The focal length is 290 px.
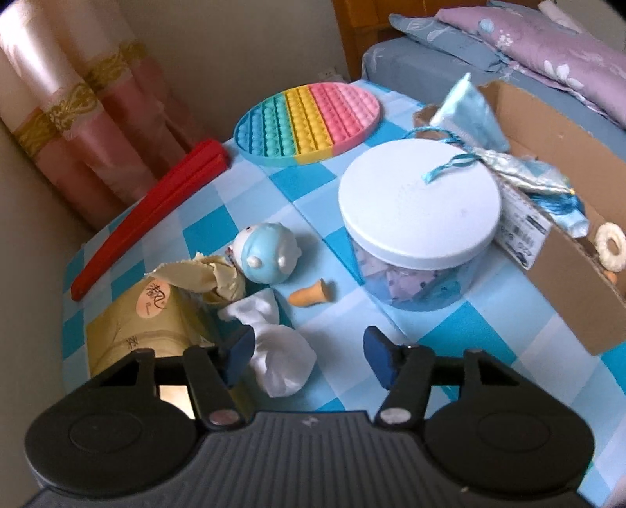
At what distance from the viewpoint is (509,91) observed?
20.6 cm

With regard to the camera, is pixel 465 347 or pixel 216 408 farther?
pixel 465 347

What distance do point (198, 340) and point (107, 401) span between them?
11.2 cm

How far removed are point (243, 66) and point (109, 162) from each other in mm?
747

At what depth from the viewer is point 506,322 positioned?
0.547 ft

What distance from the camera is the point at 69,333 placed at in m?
0.264

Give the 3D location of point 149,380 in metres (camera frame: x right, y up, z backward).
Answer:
(-0.046, -0.033, -0.069)

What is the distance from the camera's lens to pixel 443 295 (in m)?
0.173

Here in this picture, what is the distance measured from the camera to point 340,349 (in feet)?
0.622

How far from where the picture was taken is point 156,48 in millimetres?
648

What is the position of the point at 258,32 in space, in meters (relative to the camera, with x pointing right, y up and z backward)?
(-0.182, 0.814, -0.779)

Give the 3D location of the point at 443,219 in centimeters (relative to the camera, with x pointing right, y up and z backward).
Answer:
(7.1, 2.3, -14.2)

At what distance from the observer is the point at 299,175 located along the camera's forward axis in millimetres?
299

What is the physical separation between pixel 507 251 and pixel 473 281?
44 millimetres

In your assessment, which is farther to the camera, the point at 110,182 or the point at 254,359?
the point at 110,182

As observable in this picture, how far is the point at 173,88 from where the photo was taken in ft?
2.551

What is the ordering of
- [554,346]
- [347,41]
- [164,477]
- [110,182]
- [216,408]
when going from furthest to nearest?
1. [347,41]
2. [110,182]
3. [554,346]
4. [216,408]
5. [164,477]

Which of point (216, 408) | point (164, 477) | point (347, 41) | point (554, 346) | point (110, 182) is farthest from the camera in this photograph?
point (347, 41)

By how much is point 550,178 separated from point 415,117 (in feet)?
0.376

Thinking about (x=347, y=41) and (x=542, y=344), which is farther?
(x=347, y=41)

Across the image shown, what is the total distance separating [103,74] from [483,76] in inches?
34.49

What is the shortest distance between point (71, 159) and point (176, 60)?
612mm

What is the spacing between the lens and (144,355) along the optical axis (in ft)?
0.275
